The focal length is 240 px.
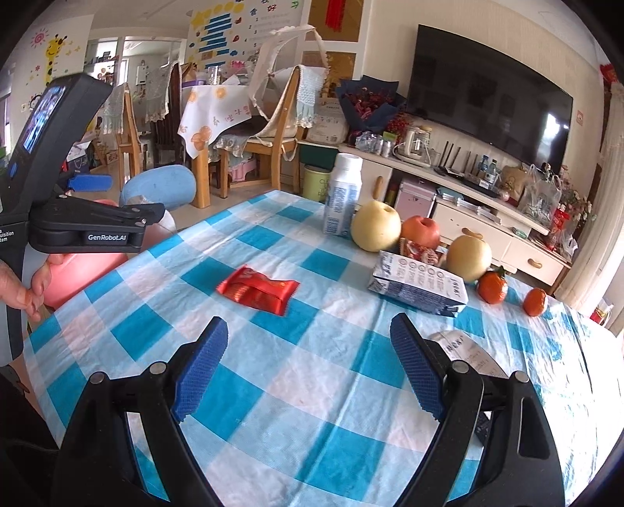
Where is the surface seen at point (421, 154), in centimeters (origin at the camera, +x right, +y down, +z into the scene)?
(68.5, -60.5, 124.0)

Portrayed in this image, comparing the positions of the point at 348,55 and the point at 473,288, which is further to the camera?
the point at 348,55

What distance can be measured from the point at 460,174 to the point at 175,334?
1621mm

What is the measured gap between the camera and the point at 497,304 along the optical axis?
301mm

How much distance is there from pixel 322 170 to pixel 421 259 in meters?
1.315

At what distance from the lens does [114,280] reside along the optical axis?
9.11 inches

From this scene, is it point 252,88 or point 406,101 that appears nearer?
point 252,88

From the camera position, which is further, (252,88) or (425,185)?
(425,185)

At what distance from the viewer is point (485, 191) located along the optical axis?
1.088 m

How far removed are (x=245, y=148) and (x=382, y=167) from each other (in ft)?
2.718

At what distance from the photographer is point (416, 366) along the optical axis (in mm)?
82

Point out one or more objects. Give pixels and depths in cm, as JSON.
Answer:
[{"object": "red snack wrapper", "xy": [257, 291], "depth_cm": 24.6}, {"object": "white receipt-like paper", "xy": [464, 351], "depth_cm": 19.7}, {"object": "white bottle", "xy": [343, 199], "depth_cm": 36.6}, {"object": "blue-white carton", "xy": [419, 283], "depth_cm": 27.5}]

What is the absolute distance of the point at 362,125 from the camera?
4.124 feet

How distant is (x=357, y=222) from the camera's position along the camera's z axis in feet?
1.185

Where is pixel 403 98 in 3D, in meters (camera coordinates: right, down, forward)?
(0.595, -0.975, 1.179)

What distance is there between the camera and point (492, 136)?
1053mm

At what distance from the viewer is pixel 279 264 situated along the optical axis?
320mm

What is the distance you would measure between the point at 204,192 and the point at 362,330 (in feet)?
4.617
